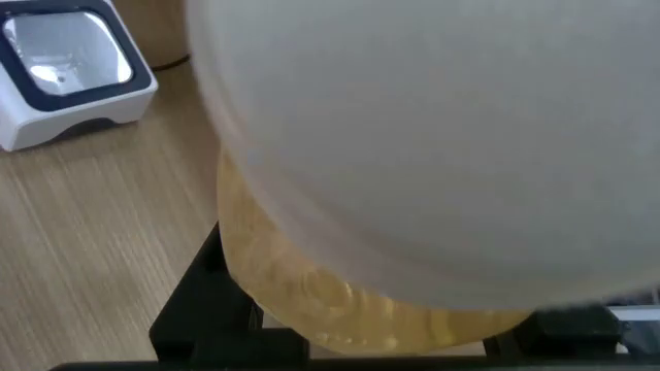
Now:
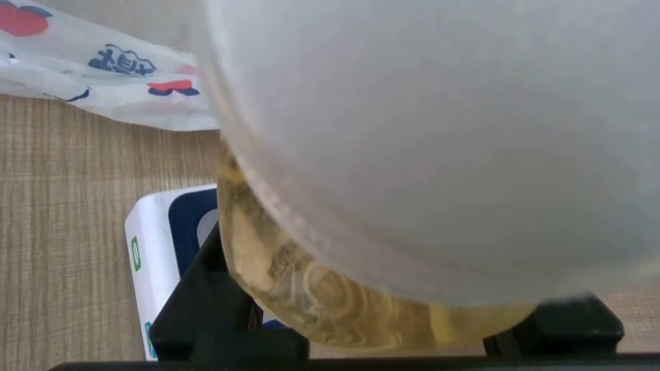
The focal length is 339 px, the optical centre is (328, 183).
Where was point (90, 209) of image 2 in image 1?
out of view
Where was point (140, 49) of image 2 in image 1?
out of view
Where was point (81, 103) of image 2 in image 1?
out of view
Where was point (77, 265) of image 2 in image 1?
out of view
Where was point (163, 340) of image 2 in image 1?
on the gripper
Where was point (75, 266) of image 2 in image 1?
out of view
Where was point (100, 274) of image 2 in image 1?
out of view
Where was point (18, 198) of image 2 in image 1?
out of view
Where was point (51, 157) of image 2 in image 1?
out of view
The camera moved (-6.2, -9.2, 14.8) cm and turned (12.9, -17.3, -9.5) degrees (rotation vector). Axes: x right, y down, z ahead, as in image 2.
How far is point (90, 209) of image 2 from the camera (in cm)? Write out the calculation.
In image 1: out of view, so can't triangulate
Depth by eye ≈ 19.1 cm
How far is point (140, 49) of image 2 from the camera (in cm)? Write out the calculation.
In image 1: out of view, so can't triangulate
Depth by eye ≈ 23.7 cm
